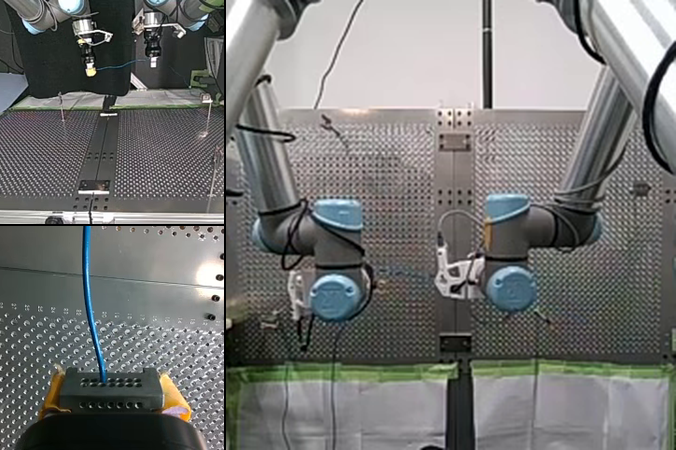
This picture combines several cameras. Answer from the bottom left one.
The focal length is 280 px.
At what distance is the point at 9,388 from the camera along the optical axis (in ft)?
1.548

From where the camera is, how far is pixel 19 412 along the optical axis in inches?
19.11

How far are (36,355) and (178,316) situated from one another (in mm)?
236

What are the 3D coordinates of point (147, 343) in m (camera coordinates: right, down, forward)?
(0.058, 0.008, 0.455)

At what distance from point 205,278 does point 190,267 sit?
0.029 metres

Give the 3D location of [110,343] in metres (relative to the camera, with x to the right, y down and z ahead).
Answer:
(-0.002, 0.008, 0.454)

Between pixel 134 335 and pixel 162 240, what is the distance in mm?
147

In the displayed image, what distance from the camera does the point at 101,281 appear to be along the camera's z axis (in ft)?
1.394

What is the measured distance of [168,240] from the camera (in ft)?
1.347

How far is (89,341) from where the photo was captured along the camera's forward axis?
0.454 m

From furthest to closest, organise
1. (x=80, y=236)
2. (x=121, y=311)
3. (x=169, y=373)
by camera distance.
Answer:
(x=169, y=373) → (x=121, y=311) → (x=80, y=236)

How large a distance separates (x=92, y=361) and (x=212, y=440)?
0.264 metres

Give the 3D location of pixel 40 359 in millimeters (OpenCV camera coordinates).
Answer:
(-118, 35, 461)

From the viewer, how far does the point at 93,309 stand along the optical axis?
437 millimetres

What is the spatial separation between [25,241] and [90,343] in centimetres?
17.8

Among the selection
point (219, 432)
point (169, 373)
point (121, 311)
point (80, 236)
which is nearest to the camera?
point (80, 236)

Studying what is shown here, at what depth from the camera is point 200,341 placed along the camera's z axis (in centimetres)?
45.6

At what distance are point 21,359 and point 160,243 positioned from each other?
0.921ft

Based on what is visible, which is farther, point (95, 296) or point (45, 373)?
point (45, 373)

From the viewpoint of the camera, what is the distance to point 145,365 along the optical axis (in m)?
0.467

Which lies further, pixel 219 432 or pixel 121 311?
pixel 219 432

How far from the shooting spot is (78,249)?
411mm
